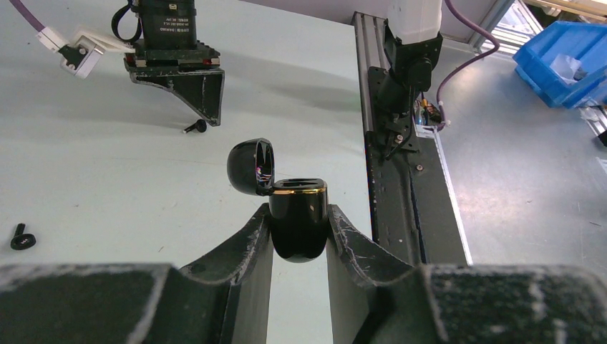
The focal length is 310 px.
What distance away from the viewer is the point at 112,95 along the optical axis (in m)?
0.435

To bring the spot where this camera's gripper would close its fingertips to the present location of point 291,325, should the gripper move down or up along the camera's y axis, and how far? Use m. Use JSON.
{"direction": "down", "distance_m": 0.137}

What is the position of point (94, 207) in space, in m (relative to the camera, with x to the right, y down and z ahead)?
(-0.235, 0.039, 0.339)

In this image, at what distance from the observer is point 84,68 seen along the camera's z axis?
1.006 feet

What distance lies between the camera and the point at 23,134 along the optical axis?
1.222 feet

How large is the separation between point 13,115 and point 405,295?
52.2 centimetres

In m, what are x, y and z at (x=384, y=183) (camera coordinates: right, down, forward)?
(0.111, 0.016, 0.439)

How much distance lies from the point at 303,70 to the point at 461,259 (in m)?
0.394

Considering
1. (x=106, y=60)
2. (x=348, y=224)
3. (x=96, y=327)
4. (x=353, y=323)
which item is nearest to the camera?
(x=96, y=327)

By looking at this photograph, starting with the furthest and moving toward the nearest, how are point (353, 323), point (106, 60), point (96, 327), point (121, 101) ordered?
point (106, 60), point (121, 101), point (353, 323), point (96, 327)

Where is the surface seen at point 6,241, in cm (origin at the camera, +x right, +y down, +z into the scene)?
(-29.6, 6.8, 30.3)

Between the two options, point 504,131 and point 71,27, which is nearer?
point 71,27

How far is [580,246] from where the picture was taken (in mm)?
445

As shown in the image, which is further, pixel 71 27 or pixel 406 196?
pixel 71 27

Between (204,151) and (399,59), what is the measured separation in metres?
0.291

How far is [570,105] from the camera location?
64.5 cm

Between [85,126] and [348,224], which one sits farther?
[85,126]

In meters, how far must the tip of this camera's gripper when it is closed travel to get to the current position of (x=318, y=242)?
0.037

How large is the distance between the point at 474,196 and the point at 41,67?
2.167 feet

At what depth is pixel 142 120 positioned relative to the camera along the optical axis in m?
0.420

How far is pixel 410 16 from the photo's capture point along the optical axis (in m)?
0.375

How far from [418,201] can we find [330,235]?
1.136 feet

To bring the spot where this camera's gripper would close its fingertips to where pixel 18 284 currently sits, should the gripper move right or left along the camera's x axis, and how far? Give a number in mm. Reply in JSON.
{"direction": "left", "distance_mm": 29}

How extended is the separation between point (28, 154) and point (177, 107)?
179 millimetres

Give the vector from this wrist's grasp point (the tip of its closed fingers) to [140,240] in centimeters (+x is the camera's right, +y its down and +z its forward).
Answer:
(-17.6, 5.4, 18.0)

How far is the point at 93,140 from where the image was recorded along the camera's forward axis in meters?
0.388

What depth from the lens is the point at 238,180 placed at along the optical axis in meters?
0.113
